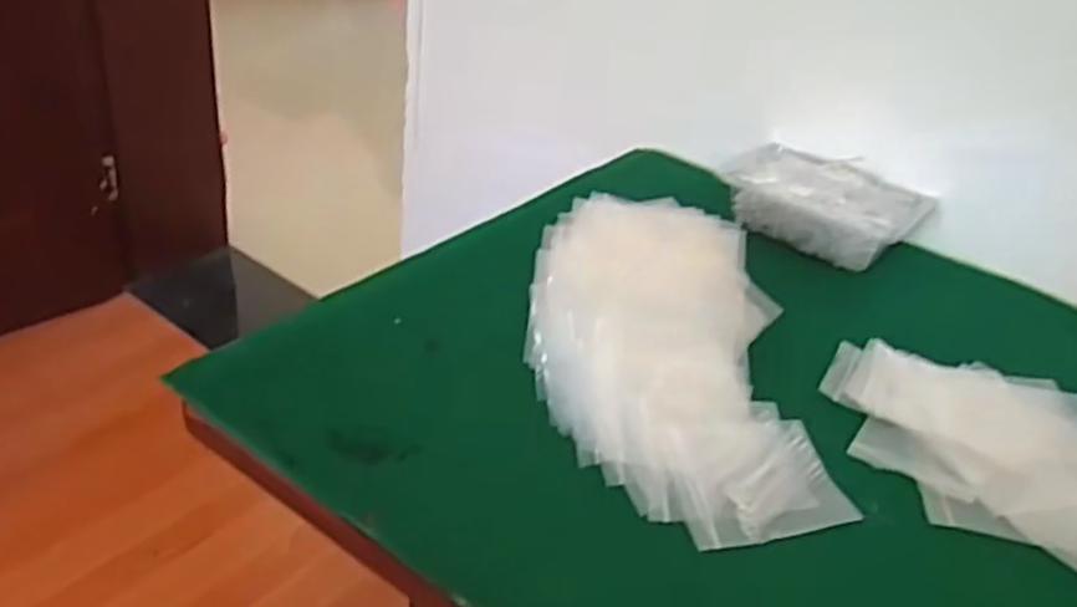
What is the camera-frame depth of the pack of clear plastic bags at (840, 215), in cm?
87.5
